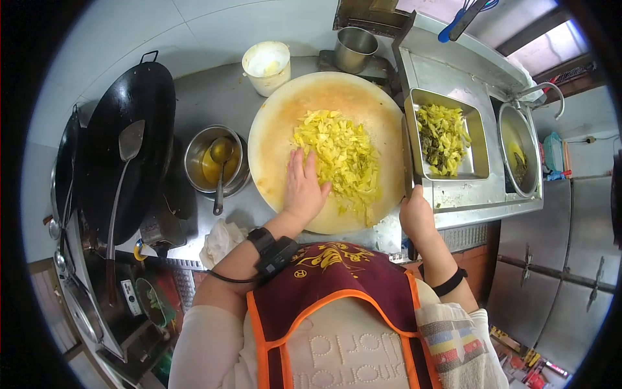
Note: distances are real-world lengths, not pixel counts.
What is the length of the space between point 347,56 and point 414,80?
180 millimetres

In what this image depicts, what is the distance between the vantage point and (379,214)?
1.493 ft

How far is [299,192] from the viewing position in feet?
1.219

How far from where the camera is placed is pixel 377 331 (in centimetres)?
17.0

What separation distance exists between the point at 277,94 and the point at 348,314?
0.453 meters

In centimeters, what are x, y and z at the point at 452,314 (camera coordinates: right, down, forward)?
(14.3, 12.8, 16.3)

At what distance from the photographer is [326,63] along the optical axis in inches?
17.87

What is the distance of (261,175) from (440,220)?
418 mm

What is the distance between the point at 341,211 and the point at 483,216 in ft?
1.331

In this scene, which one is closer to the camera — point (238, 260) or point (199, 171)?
point (238, 260)

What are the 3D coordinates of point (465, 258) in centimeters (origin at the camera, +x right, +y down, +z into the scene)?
(119.0, 49.0, 132.4)

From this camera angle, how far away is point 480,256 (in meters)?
1.317

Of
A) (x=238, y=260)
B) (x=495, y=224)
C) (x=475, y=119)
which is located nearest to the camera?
(x=238, y=260)

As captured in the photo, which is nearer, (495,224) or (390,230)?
(390,230)

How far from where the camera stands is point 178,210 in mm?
461

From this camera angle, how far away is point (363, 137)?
1.333 ft

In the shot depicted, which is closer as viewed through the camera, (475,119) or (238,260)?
(238,260)

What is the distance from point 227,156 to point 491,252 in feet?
6.636

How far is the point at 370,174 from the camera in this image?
1.384 feet

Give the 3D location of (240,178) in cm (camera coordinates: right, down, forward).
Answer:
(-21.5, -5.6, 47.3)

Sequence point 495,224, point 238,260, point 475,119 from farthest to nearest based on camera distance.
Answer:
point 495,224, point 475,119, point 238,260

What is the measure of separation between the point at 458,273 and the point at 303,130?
42.2 cm

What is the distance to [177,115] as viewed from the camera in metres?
0.448
